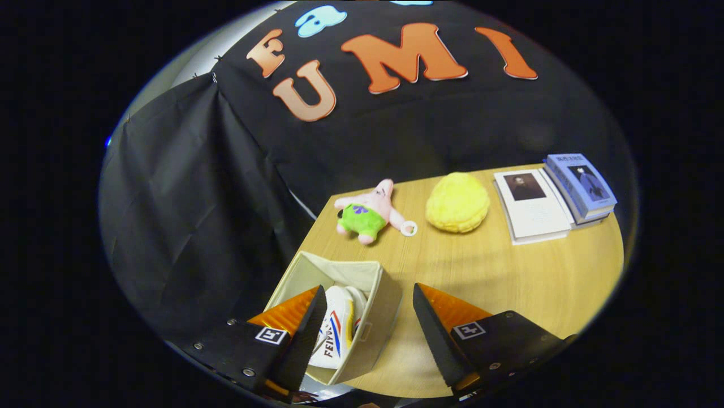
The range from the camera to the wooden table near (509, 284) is 0.289 m.
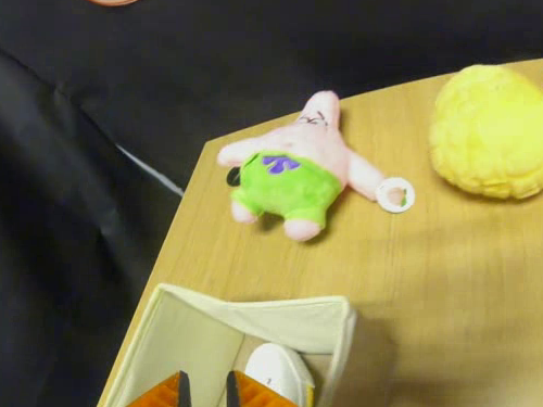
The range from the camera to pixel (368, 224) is 0.470 m.
